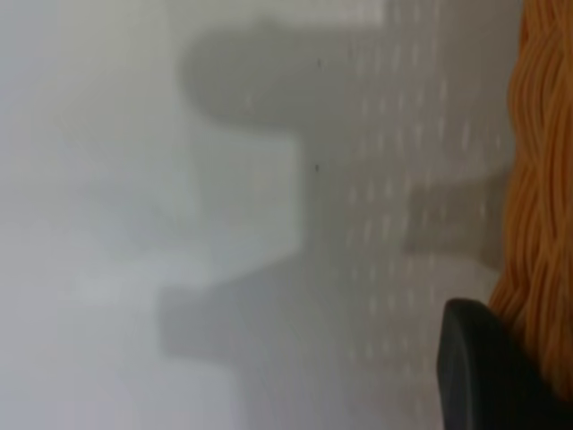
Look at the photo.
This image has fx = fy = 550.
Q: Find the distance between the point at <56, 155> and the camera. Reply in plain English.
A: From the viewpoint of this photo, the point at <56, 155> is 0.180 m away.
Q: Find the distance between the point at <64, 369> and the camera. Reply in plain English.
A: From the viewpoint of this photo, the point at <64, 369> is 0.193 m away.
Q: Find the distance between the point at <301, 127> and the camera. Reply in plain English.
A: From the viewpoint of this photo, the point at <301, 127> is 0.174 m away.
Q: Find the distance between the point at <261, 29> and the camera. Reply in plain English.
A: From the viewpoint of this photo, the point at <261, 29> is 0.170 m away.
Q: Find the distance between the point at <202, 30> and the camera. Reply in plain English.
A: From the viewpoint of this photo, the point at <202, 30> is 0.171 m away.
Q: Find the distance between the point at <509, 44> and the camera. Reply in plain English.
A: From the viewpoint of this photo, the point at <509, 44> is 0.165 m away.
Q: Could you tell me how far apart the point at <261, 29> and the point at <301, 127> really are? Reply in plain English.
A: The distance separating the point at <261, 29> and the point at <301, 127> is roughly 0.032 m.
